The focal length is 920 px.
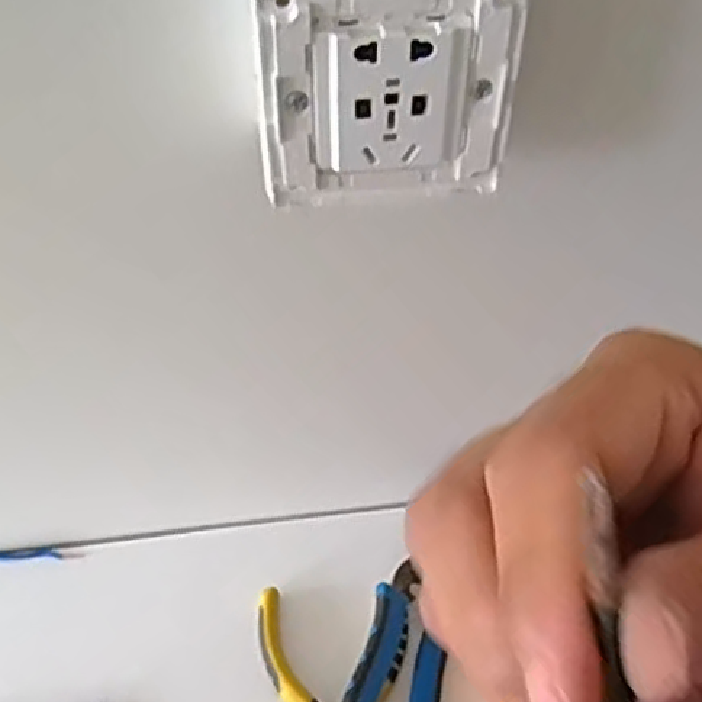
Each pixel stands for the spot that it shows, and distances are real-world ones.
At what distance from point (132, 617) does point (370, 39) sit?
0.41m

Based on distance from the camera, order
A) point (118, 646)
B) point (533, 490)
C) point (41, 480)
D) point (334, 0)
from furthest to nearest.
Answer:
point (41, 480) > point (118, 646) > point (334, 0) > point (533, 490)

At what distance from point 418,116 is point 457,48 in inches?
1.04

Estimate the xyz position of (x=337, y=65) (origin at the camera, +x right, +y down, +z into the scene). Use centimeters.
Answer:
(-0.4, -8.8, 28.7)

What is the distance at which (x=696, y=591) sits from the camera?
148 mm

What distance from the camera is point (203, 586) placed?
0.58 m

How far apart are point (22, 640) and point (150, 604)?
0.248ft

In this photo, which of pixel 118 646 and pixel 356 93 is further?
pixel 118 646

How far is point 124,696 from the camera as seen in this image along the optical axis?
21.34 inches

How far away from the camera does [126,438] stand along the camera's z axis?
2.160ft

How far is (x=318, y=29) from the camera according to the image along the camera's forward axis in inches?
11.01

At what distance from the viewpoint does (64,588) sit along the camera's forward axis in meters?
0.58

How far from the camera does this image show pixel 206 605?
0.57m

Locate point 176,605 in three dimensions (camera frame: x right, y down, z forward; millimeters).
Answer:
(-109, 159, 575)

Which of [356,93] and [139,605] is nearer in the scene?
[356,93]

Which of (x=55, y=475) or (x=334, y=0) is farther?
(x=55, y=475)

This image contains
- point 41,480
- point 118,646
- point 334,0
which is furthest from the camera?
point 41,480

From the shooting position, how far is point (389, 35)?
0.925ft

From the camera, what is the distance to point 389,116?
0.996 ft

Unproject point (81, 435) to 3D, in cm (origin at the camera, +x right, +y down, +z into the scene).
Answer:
(-19.1, 6.1, 66.4)

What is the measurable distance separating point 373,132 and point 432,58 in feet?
0.11

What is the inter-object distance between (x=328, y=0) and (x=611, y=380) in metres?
0.16

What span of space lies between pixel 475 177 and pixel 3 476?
0.45m
